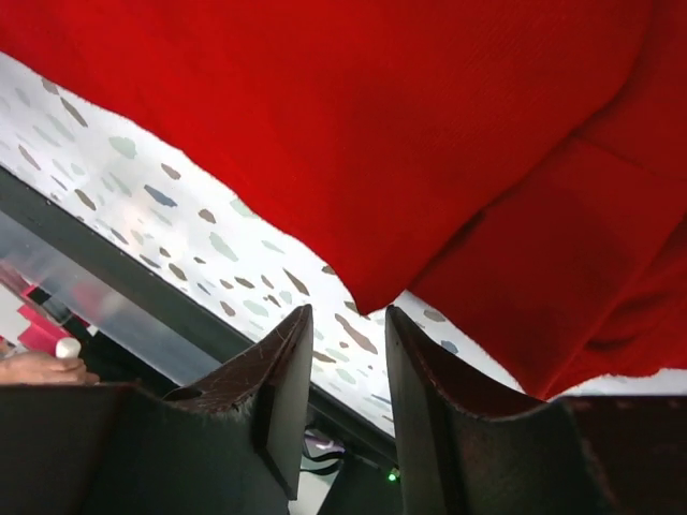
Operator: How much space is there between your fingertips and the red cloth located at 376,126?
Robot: 8.0 centimetres
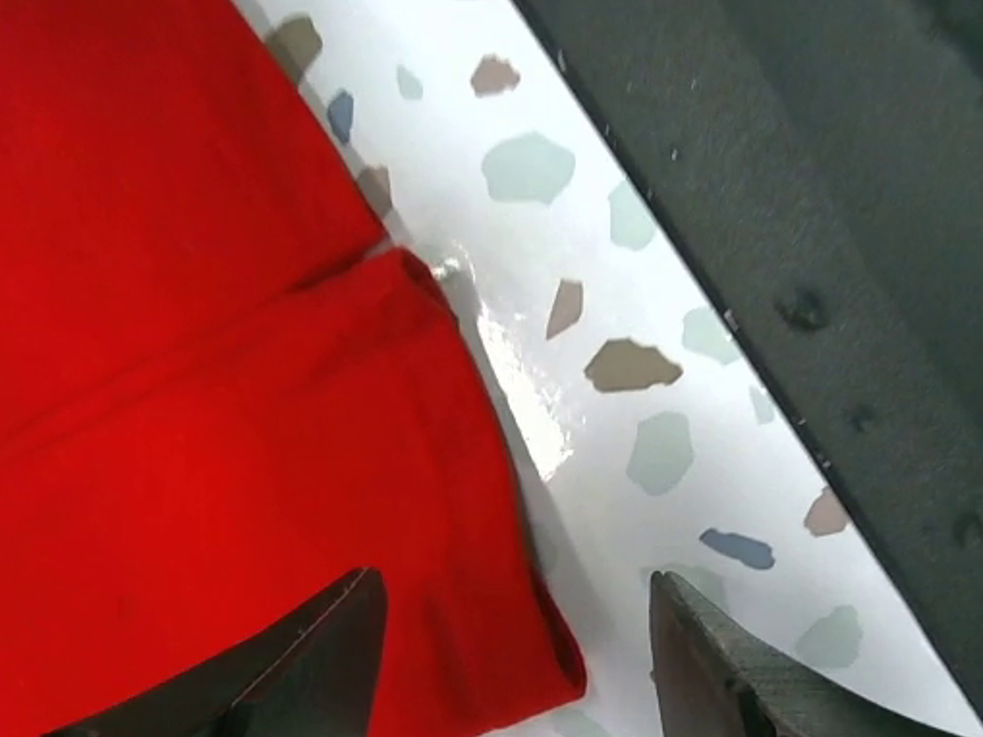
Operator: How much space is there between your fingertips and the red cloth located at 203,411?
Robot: 9.7 centimetres
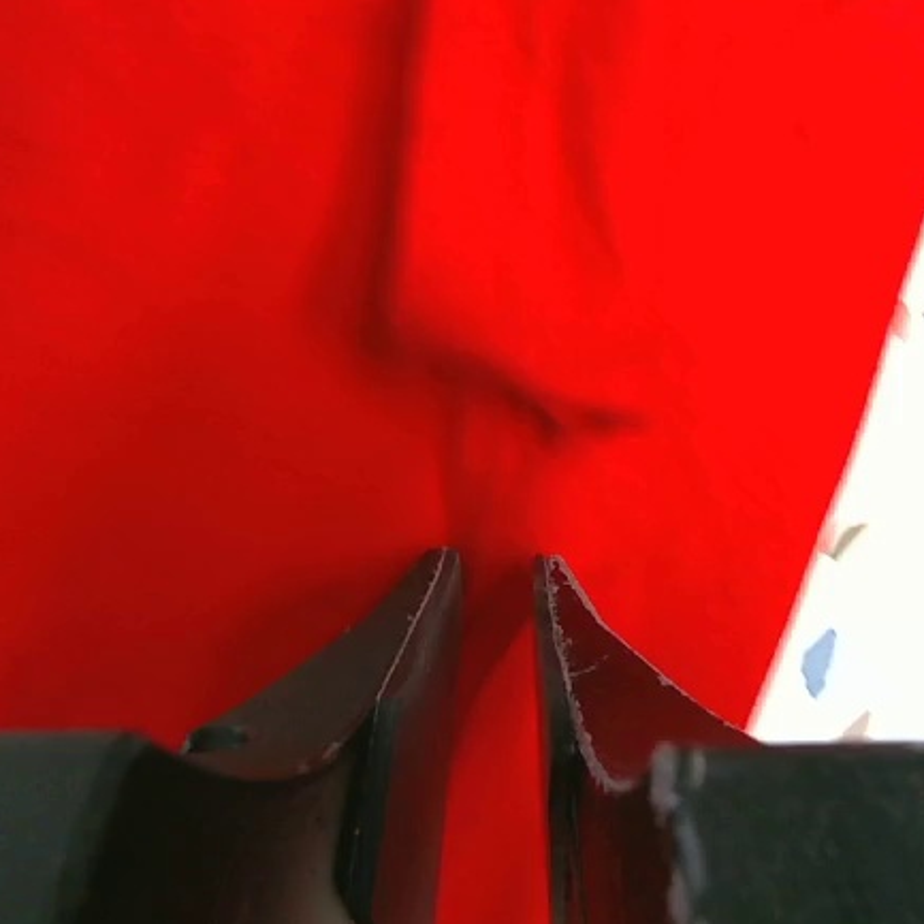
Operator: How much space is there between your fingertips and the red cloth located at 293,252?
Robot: 6.3 centimetres
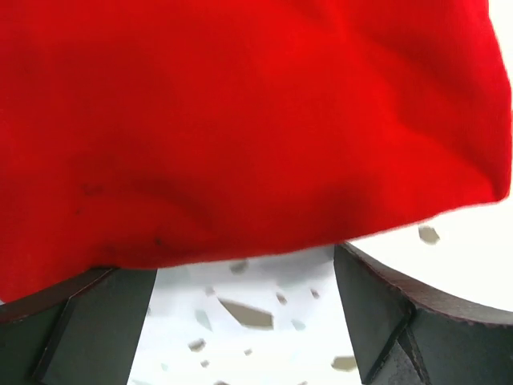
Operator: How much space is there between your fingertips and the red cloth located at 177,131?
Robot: 6.0 centimetres
